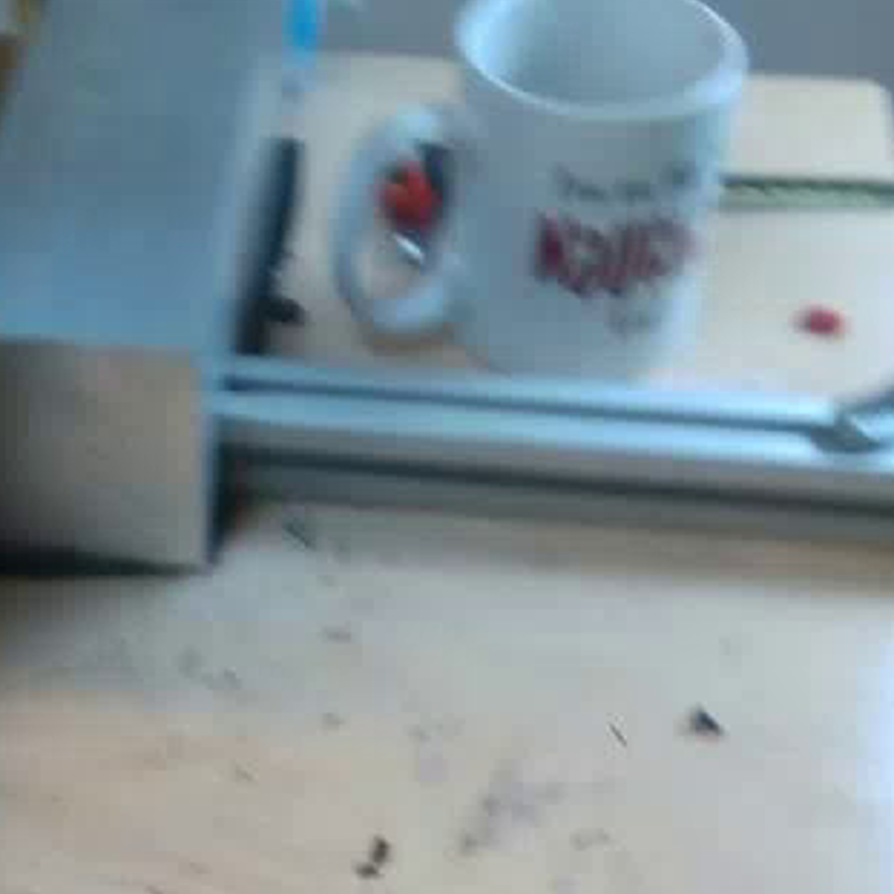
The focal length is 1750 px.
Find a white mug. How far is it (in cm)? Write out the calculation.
Location: (584, 133)
Edge pixels: (371, 133), (715, 205)
Span in the image = sqrt((715 - 371)**2 + (205 - 133)**2) = 351 px
Real span ~ 10.6 cm
Depth = focal length * real span / span in the image = 1750 * 10.6 / 351 = 52.8 cm
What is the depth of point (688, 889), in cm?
43.7
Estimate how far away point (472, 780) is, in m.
0.462
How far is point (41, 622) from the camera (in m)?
0.506
